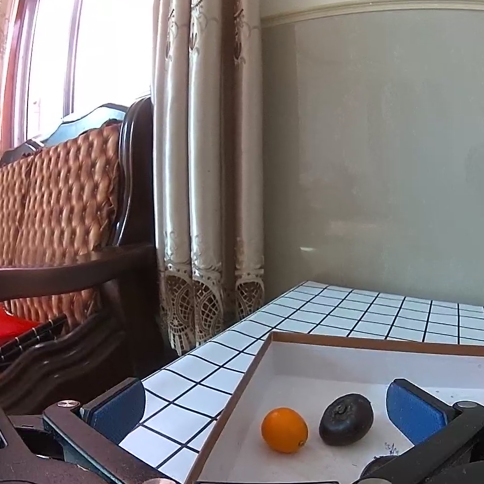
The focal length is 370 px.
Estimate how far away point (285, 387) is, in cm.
33.4
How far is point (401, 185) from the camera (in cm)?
60.1
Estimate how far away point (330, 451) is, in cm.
24.9
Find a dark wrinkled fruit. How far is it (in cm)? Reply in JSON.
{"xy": [346, 420], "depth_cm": 24.8}
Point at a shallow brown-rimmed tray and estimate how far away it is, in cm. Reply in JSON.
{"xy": [413, 348], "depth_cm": 32.0}
